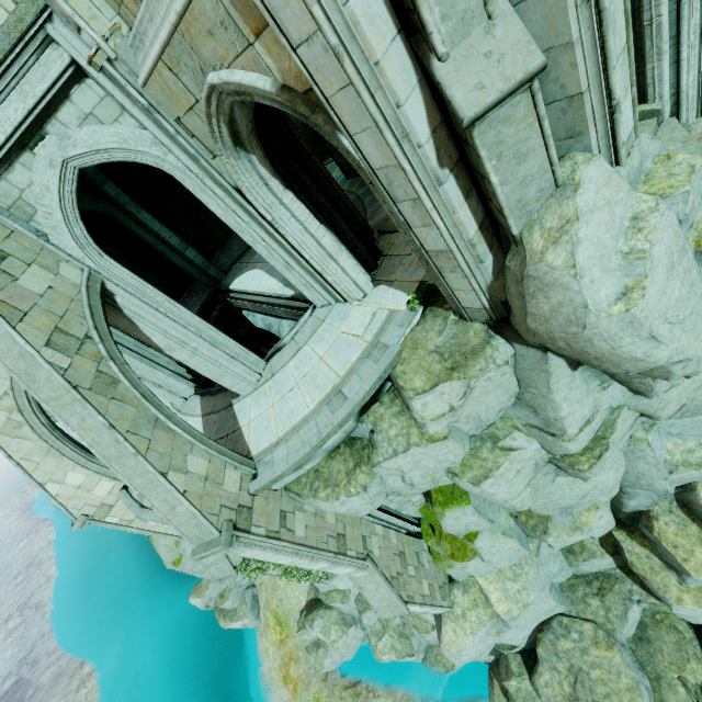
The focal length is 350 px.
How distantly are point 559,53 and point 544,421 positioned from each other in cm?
554

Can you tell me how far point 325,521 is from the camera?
907cm

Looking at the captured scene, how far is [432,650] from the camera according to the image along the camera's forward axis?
54.3 feet

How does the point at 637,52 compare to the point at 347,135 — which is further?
the point at 637,52

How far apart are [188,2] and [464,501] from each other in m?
10.7

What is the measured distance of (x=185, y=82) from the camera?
4992mm

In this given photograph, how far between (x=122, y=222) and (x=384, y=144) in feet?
45.1

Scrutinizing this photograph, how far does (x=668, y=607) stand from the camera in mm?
9594

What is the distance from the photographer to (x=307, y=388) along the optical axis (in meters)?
8.27

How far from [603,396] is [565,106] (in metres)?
4.77

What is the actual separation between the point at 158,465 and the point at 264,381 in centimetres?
374

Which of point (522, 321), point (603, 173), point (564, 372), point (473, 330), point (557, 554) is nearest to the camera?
point (603, 173)

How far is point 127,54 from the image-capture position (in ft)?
17.6

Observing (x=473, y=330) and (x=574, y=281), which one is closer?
(x=574, y=281)

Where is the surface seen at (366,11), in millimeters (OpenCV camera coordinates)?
(144, -3072, 3176)

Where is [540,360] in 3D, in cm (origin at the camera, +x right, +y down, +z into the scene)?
(309, 15, 573)

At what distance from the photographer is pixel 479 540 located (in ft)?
33.7

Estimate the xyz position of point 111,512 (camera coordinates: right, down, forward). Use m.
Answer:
(-7.59, 5.12, 11.12)

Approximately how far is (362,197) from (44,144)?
27.3 ft

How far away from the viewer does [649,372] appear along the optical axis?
5160 mm

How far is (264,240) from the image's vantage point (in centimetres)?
792

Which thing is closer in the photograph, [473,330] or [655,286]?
[655,286]

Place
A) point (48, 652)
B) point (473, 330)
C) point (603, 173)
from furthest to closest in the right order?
point (48, 652) → point (473, 330) → point (603, 173)
